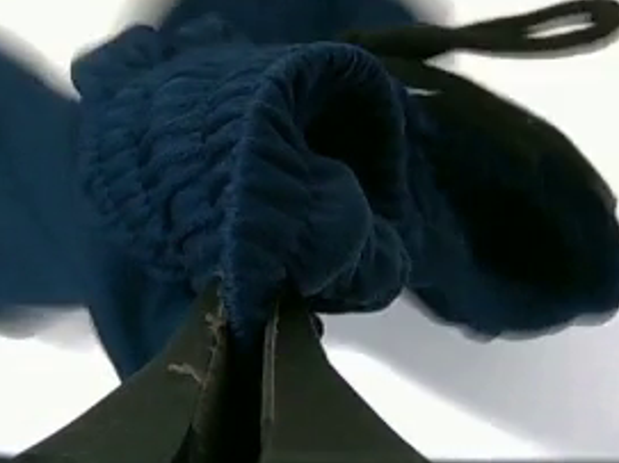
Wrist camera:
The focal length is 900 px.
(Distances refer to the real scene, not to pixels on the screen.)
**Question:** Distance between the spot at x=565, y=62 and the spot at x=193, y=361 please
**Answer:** roughly 42.5 centimetres

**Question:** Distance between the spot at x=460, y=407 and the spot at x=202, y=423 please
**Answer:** roughly 39.0 centimetres

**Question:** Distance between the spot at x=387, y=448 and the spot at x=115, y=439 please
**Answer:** roughly 2.5 centimetres

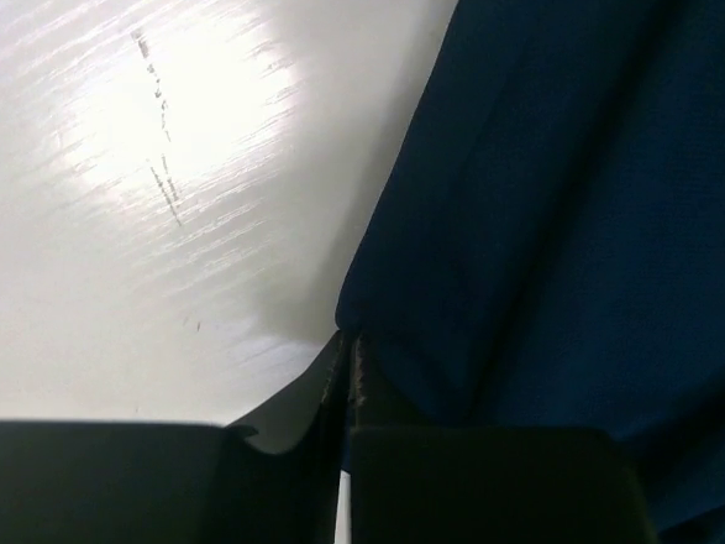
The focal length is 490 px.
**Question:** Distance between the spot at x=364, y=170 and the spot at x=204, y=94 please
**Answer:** roughly 4.3 centimetres

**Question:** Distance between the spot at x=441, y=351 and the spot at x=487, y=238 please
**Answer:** roughly 3.8 centimetres

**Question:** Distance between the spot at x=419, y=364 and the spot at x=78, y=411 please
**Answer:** roughly 11.0 centimetres

